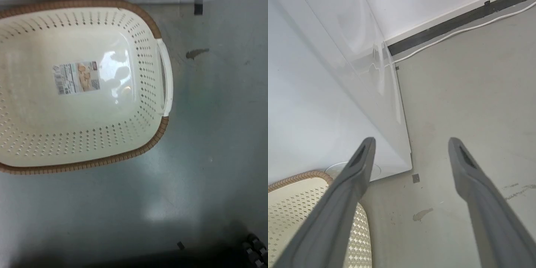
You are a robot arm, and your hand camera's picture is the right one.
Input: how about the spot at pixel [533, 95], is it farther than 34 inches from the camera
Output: no
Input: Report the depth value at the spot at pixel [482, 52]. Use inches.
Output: approximately 22.2 inches
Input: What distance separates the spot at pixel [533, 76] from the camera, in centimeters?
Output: approximately 45.3 centimeters
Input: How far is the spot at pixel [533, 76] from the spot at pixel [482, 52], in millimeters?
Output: approximately 179 millimeters
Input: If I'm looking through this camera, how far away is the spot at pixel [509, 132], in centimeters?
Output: approximately 40.3 centimeters
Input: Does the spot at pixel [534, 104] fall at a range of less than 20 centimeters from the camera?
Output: no
